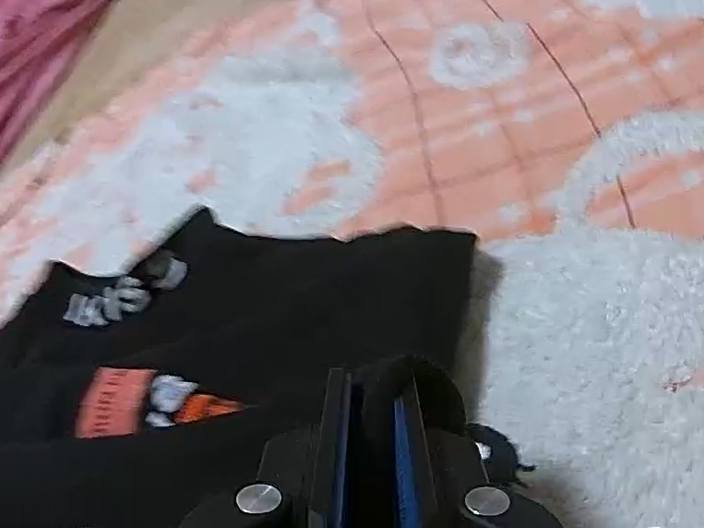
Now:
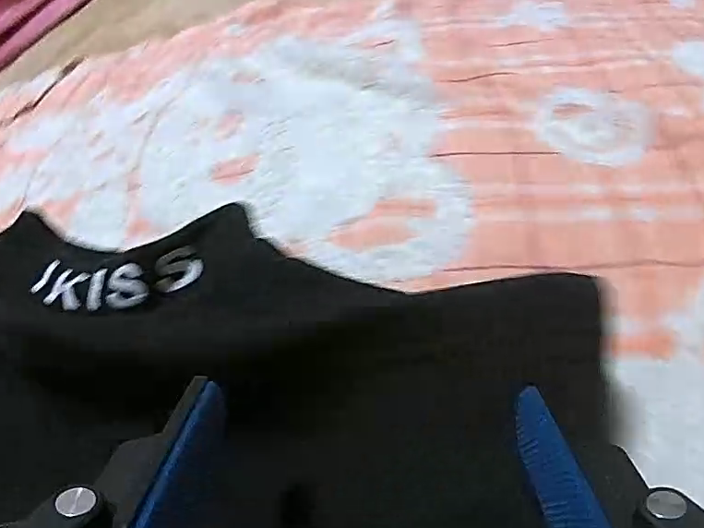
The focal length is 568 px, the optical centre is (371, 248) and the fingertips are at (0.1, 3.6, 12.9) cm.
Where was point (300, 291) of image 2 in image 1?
[247, 260]
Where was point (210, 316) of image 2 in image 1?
[190, 296]
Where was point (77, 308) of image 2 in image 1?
[103, 320]
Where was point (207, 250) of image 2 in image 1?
[185, 250]
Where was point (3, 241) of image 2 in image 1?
[41, 293]
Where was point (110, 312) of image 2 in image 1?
[127, 317]
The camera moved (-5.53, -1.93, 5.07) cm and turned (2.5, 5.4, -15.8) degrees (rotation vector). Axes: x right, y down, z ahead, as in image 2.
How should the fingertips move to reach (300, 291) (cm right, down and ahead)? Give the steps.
Same point in image 1: (247, 260)
Lens distortion: small
With the camera's turn undone = (247, 260) rotated by (-2.5, -5.4, 15.8) degrees = (188, 243)
Shift in x = 188 - 300 = -112 px
Pixels from centre = 188 - 371 = -183 px
Depth = (focal length * move right - pixels from centre * move ahead) / shift = (568 * (-5.53) - (-183) * 5.07) / (-112) = (-3141.04 - (-927.81)) / (-112) = -2213.23 / (-112) = 19.8 cm
Right of the camera = (x - centre x) * depth / focal length = (300 - 371) * 19.8 / 568 = -2.5 cm
Down from the camera = (y - centre y) * depth / focal length = (291 - 248) * 19.8 / 568 = 1.5 cm
Offset = (right, down, depth) - fingertips = (-2.5, 1.5, 19.8) - (0.1, 3.6, 12.9) = (-2.6, -2.1, 6.9) cm
Between the fingers? no
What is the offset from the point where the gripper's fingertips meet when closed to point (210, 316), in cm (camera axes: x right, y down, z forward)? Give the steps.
Same point in image 1: (190, 296)
Lens distortion: small
With the camera's turn undone = (190, 296) rotated by (-2.5, -5.4, 15.8) degrees = (119, 262)
Shift in x = 119 - 210 = -91 px
Pixels from centre = 119 - 371 = -252 px
Depth = (focal length * move right - pixels from centre * move ahead) / shift = (568 * (-5.53) - (-252) * 5.07) / (-91) = (-3141.04 - (-1277.64)) / (-91) = -1863.4 / (-91) = 20.5 cm
Right of the camera ≈ -6.0 cm
Down from the camera ≈ 2.5 cm
Offset = (right, down, depth) - fingertips = (-6.0, 2.5, 20.5) - (0.1, 3.6, 12.9) = (-6.1, -1.1, 7.6) cm
Between the fingers? no
